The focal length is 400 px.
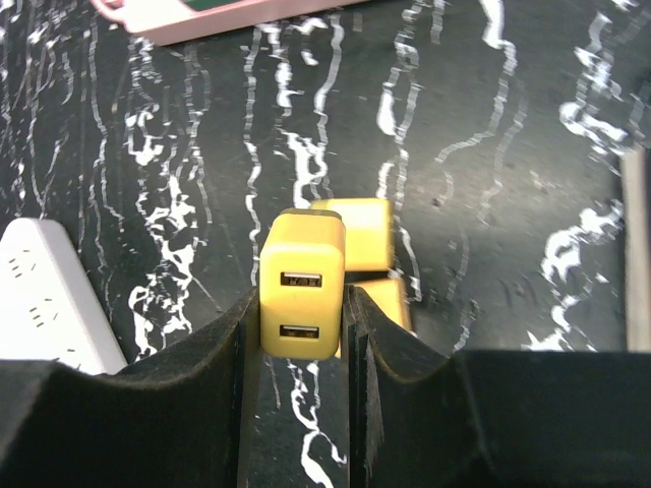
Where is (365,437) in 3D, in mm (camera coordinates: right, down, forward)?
(9, 43, 91)

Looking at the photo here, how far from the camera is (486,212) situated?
0.224m

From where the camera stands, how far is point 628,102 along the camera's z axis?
0.658 feet

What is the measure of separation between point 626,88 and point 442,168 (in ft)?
0.316

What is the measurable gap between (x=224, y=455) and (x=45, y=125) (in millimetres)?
353

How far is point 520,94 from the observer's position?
21.6 centimetres

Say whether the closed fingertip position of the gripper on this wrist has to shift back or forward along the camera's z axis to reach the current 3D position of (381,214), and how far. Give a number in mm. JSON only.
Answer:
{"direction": "forward", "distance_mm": 69}

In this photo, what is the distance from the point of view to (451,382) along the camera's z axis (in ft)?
0.138

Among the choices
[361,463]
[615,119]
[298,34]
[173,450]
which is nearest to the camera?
[173,450]

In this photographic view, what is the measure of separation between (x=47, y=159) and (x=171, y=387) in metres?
0.358

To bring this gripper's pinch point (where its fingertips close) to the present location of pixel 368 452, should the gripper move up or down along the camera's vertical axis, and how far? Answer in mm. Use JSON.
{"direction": "down", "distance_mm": 27}

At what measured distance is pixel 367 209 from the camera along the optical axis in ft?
0.720

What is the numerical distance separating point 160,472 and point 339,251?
0.240 feet

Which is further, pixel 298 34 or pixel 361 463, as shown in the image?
pixel 298 34

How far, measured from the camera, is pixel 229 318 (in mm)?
107

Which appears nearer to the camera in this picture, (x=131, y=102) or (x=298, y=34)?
(x=298, y=34)

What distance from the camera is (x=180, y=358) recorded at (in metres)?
0.080

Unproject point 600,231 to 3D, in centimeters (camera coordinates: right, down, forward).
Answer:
(14.3, -0.9, 20.7)

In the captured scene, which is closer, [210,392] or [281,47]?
[210,392]

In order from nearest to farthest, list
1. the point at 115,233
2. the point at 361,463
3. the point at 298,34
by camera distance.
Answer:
the point at 361,463, the point at 298,34, the point at 115,233

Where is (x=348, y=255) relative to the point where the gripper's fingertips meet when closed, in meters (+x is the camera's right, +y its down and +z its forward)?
(0.020, -0.012, 0.073)

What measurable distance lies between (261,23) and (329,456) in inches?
11.38

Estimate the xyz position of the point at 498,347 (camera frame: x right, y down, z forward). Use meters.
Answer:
(0.098, 0.056, 0.226)

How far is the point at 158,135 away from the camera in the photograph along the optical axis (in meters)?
0.293

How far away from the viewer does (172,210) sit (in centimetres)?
29.2

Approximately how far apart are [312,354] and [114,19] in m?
0.300

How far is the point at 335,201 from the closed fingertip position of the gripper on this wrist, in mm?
88
